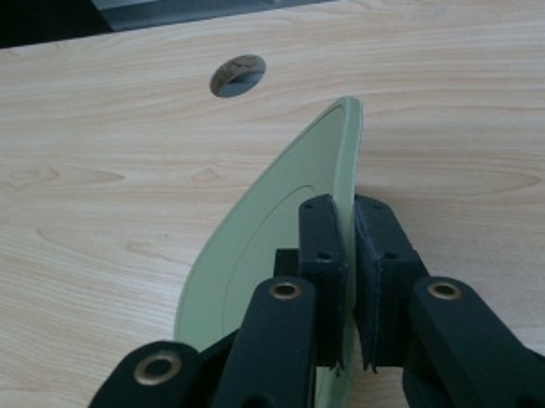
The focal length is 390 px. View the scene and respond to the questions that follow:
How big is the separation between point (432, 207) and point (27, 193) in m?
0.318

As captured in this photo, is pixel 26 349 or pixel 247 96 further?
pixel 247 96

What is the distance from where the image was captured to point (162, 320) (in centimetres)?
22.6

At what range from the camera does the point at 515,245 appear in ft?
0.577

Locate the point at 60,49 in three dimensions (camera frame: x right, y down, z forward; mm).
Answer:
(-240, -177, 465)

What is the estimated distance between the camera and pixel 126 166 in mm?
310

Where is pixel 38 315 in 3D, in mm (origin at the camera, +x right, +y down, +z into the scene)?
(-149, 72, 262)

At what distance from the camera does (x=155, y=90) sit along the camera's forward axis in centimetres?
35.3

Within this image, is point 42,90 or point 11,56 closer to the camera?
point 42,90

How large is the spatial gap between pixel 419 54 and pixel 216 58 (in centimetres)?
17.4

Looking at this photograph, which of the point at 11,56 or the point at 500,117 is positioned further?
the point at 11,56

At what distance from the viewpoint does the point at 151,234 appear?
263 mm

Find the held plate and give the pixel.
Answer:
(277, 230)

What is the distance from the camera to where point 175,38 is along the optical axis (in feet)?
1.277

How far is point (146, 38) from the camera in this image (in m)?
0.409

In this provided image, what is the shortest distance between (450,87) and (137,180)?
0.745 feet

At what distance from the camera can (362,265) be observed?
0.284 feet

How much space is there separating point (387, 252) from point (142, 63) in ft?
1.210
